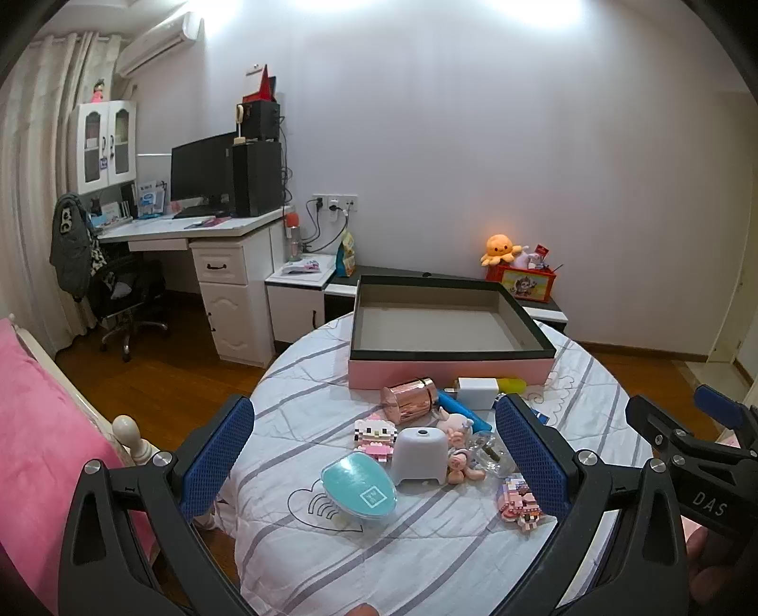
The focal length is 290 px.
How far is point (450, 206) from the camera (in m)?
1.39
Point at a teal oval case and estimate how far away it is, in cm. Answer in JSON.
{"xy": [356, 482], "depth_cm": 21.0}
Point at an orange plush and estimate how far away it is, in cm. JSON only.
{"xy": [501, 249], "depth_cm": 127.7}
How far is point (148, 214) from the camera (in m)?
1.60
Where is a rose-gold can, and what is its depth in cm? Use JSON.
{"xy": [409, 401], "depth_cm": 30.0}
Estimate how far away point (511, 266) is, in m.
1.28
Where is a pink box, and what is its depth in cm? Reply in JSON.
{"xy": [443, 330], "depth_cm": 47.9}
